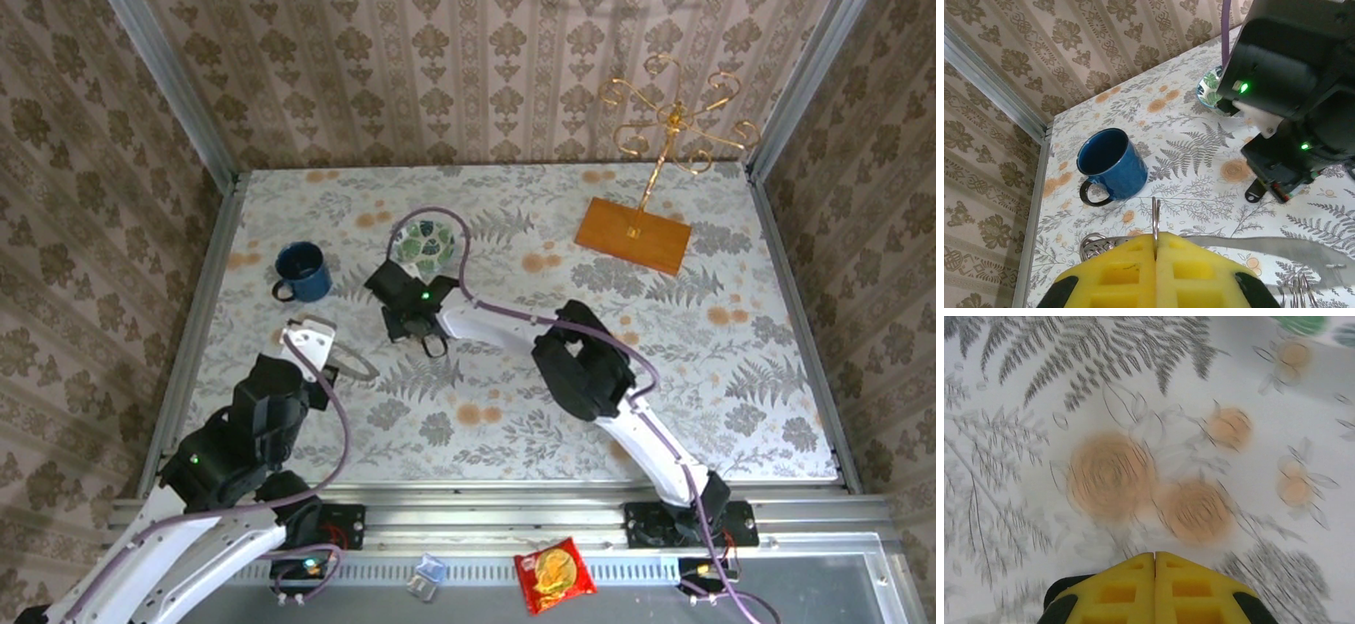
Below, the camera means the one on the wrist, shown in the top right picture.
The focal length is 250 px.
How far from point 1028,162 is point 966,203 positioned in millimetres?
215

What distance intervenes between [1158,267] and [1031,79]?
0.669 metres

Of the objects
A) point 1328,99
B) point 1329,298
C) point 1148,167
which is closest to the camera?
point 1328,99

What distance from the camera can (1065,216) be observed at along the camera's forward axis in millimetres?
442

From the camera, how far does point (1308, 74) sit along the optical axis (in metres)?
0.145

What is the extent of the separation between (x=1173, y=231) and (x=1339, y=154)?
0.222m

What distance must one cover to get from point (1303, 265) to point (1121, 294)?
27.9cm

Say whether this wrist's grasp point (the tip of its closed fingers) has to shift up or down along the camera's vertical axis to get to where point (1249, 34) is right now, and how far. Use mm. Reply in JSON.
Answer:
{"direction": "up", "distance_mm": 103}

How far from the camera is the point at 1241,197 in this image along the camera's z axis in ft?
1.103

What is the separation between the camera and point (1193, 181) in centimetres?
38.2

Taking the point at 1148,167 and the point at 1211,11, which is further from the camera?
the point at 1211,11

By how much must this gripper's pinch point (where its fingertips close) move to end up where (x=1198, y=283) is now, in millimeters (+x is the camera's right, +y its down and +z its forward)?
(10, -3, -33)

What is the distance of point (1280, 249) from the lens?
28.1 centimetres

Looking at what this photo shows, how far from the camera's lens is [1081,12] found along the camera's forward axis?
1.764 feet

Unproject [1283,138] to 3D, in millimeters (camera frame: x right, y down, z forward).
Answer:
(121, -15, 228)

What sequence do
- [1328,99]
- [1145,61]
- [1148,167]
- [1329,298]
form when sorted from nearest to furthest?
[1328,99]
[1329,298]
[1148,167]
[1145,61]

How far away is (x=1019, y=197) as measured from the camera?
21.93 inches

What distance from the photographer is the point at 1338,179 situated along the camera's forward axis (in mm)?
301

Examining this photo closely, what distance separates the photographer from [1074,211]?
0.441 metres

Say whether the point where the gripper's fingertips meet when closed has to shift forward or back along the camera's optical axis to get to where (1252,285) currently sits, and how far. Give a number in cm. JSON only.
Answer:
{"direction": "back", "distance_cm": 3.5}

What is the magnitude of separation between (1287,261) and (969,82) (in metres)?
0.683

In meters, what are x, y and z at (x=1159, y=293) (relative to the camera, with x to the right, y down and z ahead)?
(0.002, 0.032, 0.057)

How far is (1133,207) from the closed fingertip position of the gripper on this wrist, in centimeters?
30.7

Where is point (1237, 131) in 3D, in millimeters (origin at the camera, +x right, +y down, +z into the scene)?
(139, -37, 407)

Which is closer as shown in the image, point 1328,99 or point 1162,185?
point 1328,99

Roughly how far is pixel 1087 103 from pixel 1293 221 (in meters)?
0.542

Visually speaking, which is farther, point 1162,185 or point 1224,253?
point 1162,185
